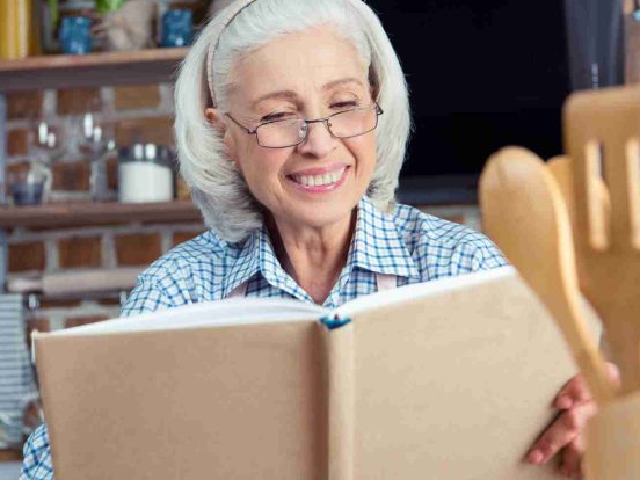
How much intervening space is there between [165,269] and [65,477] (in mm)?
628

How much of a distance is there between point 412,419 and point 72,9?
2101 millimetres

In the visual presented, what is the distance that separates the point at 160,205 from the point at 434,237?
3.46 ft

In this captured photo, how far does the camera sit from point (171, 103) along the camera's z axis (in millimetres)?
2637

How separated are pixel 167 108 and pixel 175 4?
258 mm

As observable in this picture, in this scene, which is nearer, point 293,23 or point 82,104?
point 293,23

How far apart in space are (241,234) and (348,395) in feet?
2.53

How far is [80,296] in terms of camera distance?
259 centimetres

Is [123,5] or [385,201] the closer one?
[385,201]

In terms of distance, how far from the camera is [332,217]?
1415 millimetres

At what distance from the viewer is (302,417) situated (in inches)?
31.8

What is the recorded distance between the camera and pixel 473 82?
2402mm

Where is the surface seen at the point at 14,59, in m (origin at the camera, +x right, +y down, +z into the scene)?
(-0.72, -0.42, 2.49)

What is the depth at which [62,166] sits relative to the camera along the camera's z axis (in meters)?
2.68

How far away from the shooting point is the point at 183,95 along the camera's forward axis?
158cm

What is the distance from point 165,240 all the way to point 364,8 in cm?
129

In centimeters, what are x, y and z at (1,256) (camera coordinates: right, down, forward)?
(-81, 4, 271)

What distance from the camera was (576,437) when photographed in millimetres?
916

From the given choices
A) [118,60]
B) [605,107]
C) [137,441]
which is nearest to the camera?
[605,107]

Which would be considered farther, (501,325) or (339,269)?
(339,269)

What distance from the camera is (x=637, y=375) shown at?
1.26 feet

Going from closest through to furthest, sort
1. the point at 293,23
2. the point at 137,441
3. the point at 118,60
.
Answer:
the point at 137,441, the point at 293,23, the point at 118,60

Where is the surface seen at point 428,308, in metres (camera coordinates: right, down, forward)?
(0.08, 0.05, 0.78)
